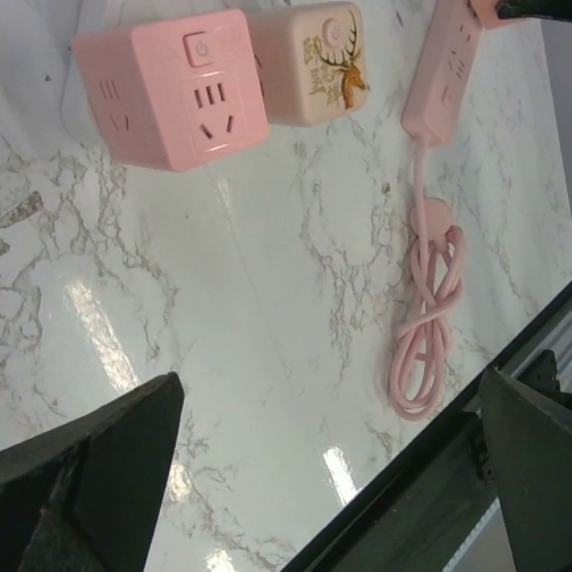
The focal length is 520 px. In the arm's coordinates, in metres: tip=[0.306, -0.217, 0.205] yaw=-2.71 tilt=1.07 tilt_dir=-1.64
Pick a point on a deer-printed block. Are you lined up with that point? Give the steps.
Deer-printed block: pixel (308, 46)
Going straight down, the gripper lands at: (107, 352)
Error right in the image ~ 0.066 m
Error up in the image ~ 0.158 m
Image right, in the arm's axes = (cos(yaw), sin(yaw)) = (cos(-2.71), sin(-2.71)) = (-0.908, -0.418)
Image up, in the arm's axes = (-sin(yaw), cos(yaw)) = (0.418, -0.908)
Move = error right * image right + error up * image up = 0.066 * (-0.908, -0.418) + 0.158 * (0.418, -0.908) = (0.006, -0.171) m
New position = tip + move = (0.306, -0.217) + (0.006, -0.171) = (0.312, -0.388) m
Length of the move = sqrt(0.006**2 + (-0.171)**2) = 0.171 m
Lined up (within 0.02 m)? 0.171 >= 0.02, so no
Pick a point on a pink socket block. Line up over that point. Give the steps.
Pink socket block: pixel (173, 86)
Going straight down, the gripper lands at: (107, 352)
Error right in the image ~ -0.006 m (as if seen from straight overhead; perspective puts the point's pixel right of the landing spot)
Error up in the image ~ 0.117 m
Image right, in the arm's axes = (cos(yaw), sin(yaw)) = (cos(-2.71), sin(-2.71)) = (-0.908, -0.418)
Image up, in the arm's axes = (-sin(yaw), cos(yaw)) = (0.418, -0.908)
Move = error right * image right + error up * image up = -0.006 * (-0.908, -0.418) + 0.117 * (0.418, -0.908) = (0.054, -0.104) m
New position = tip + move = (0.306, -0.217) + (0.054, -0.104) = (0.360, -0.321) m
Length of the move = sqrt(0.054**2 + (-0.104)**2) = 0.117 m
Lined up to begin with (within 0.02 m)? 0.117 >= 0.02, so no
